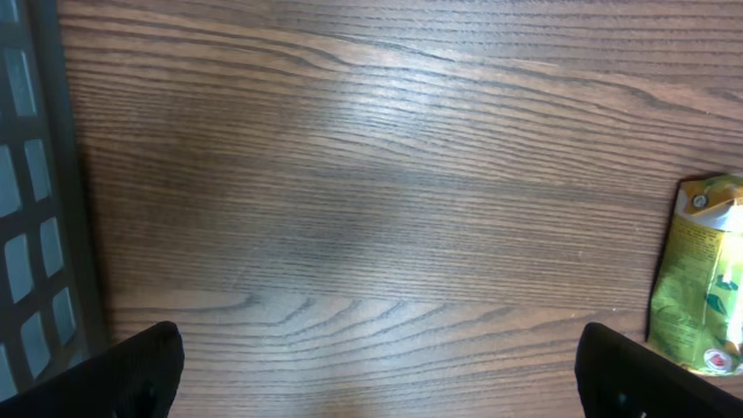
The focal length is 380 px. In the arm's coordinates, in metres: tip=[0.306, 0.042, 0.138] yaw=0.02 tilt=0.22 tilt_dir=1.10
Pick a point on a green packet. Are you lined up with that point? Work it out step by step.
Green packet: at (694, 336)
Going straight down, the gripper lands at: (347, 201)
Error right in the image ≈ 0.237 m
Error up in the image ≈ -0.092 m
Image right, in the arm's axes = (cos(yaw), sin(yaw)) = (cos(0.02), sin(0.02)) = (1.000, 0.020)
Image up, in the arm's axes = (-sin(yaw), cos(yaw)) = (-0.020, 1.000)
Move = error right × image right + error up × image up = 0.237 × (1.000, 0.020) + (-0.092) × (-0.020, 1.000) = (0.239, -0.087) m
Goal = tip + move = (0.306, 0.042) + (0.239, -0.087) = (0.545, -0.045) m
Distance to move = √(0.239² + (-0.087)²) = 0.254 m
Lined up (within 0.02 m)? 0.254 ≥ 0.02, so no
